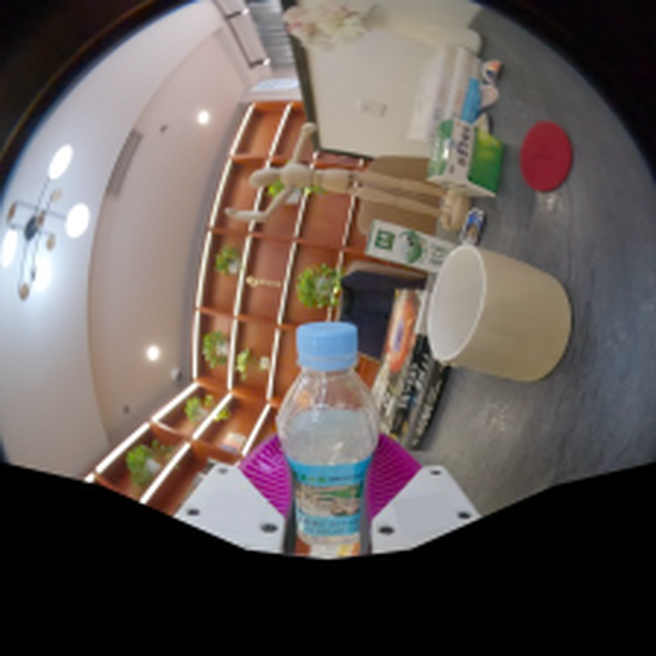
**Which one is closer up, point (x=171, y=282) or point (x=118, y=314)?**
point (x=118, y=314)

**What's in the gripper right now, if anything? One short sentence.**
The gripper is holding a clear plastic bottle with a blue cap.

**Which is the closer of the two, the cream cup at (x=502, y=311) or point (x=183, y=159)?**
the cream cup at (x=502, y=311)

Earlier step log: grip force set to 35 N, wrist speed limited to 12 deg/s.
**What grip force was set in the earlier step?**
35 N

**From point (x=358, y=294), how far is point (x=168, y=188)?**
approx. 1.94 m

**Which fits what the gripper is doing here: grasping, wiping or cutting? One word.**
Grasping

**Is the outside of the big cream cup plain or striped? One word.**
Plain

